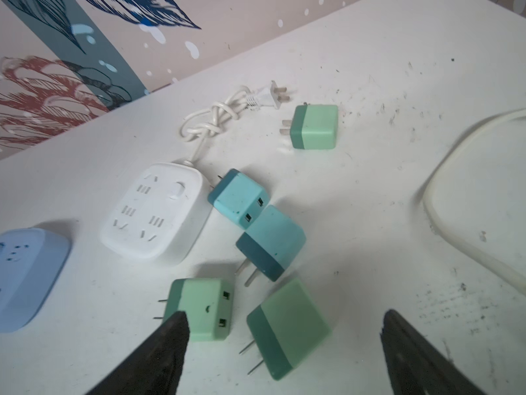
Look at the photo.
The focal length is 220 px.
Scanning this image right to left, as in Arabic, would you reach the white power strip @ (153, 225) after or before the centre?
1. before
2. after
2
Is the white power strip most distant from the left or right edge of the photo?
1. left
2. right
2
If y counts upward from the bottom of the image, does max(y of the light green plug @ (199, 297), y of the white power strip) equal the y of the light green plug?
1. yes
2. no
2
